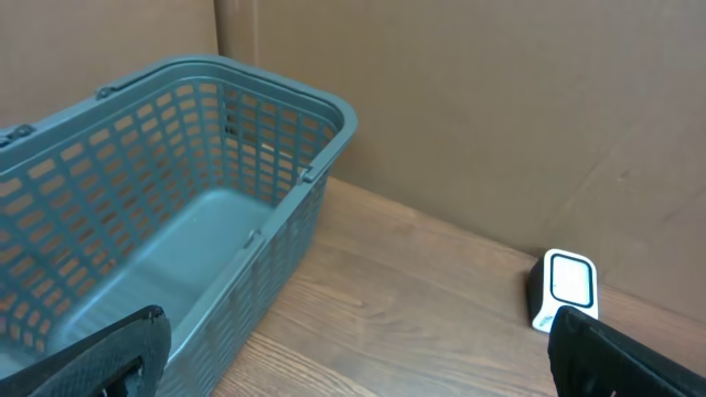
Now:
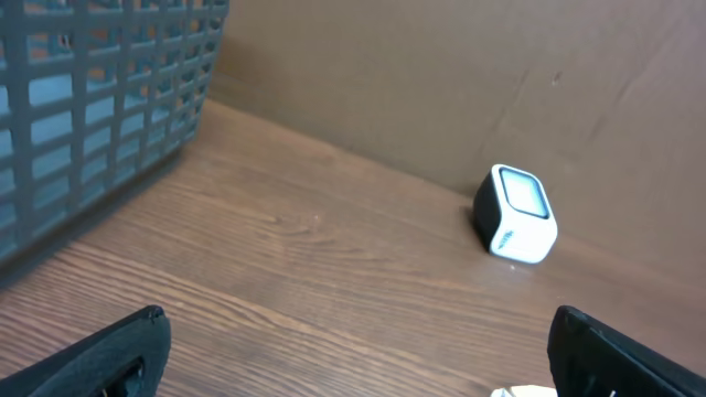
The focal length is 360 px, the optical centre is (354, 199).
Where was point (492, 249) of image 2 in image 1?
[534, 325]
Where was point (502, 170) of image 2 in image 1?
[555, 256]
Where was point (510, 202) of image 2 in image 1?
[553, 291]
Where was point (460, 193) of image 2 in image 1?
[525, 253]
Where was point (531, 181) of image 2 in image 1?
[584, 266]
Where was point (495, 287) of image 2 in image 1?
[525, 364]
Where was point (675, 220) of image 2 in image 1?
out of view
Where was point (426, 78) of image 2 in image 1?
[493, 167]
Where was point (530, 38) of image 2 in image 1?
[593, 142]
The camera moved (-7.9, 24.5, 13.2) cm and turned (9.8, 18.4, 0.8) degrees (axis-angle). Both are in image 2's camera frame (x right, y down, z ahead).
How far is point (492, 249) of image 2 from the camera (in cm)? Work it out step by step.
In image 1: (534, 325)
Lens distortion: small
Corrected for the turn = (534, 325) rotated by (-9.8, -18.4, -0.8) degrees = (415, 380)
Parallax in y = 380 - 249 = 131 px
Pixels from centre = 380 - 199 = 181 px
Depth = (focal length · move down - pixels from centre · move ahead) / parallax = (360 · 24.5 - 181 · 13.2) / 131 = (8820 - 2389.2) / 131 = 6430.8 / 131 = 49.1 cm
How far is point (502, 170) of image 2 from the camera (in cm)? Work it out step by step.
In image 1: (555, 256)
Lens distortion: small
Corrected for the turn = (555, 256) rotated by (-9.8, -18.4, -0.8) degrees = (428, 310)
Parallax in y = 310 - 170 = 140 px
Pixels from centre = 310 - 199 = 111 px
Depth = (focal length · move down - pixels from centre · move ahead) / parallax = (360 · 24.5 - 111 · 13.2) / 140 = (8820 - 1465.2) / 140 = 7354.8 / 140 = 52.5 cm
